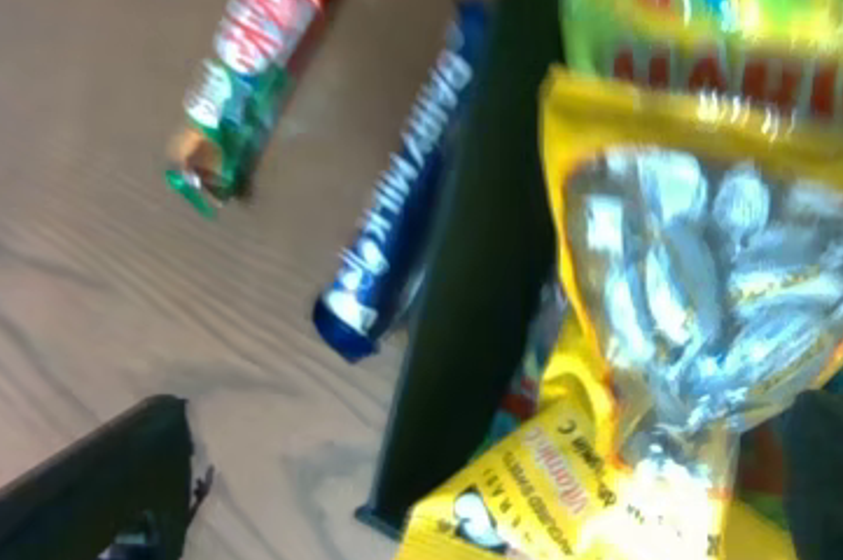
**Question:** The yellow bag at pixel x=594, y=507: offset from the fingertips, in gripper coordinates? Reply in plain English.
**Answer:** Using the gripper's own axes, the move from the fingertips to the yellow bag at pixel x=594, y=507 is 2.8 centimeters to the right, 7.7 centimeters down and 6.1 centimeters forward.

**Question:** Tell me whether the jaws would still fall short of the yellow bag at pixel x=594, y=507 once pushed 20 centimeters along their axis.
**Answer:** No.

